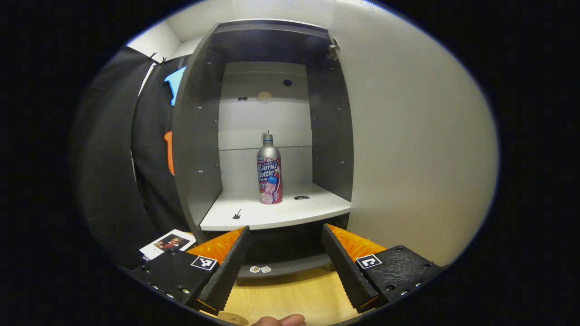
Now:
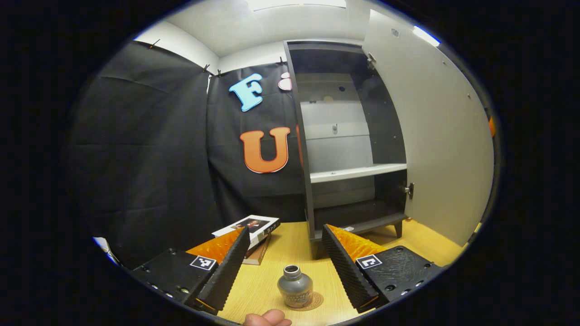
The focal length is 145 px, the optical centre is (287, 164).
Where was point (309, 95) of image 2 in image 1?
[240, 89]
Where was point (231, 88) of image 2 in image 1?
[166, 78]
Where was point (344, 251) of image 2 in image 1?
on the gripper
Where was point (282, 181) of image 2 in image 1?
hidden
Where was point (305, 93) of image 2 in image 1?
[235, 87]
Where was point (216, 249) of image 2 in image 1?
on the gripper
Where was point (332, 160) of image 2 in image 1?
[256, 177]
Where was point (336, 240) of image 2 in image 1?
on the gripper
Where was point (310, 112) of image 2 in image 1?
[235, 112]
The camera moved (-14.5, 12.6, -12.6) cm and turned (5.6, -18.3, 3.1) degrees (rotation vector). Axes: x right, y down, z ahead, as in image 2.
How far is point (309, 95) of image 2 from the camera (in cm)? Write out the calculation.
Same point in image 1: (240, 89)
Lens distortion: too large to triangulate
Depth by eye ≈ 65.1 cm
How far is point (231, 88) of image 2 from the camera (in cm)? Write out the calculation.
Same point in image 1: (166, 78)
Lens distortion: too large to triangulate
Depth by eye ≈ 89.1 cm
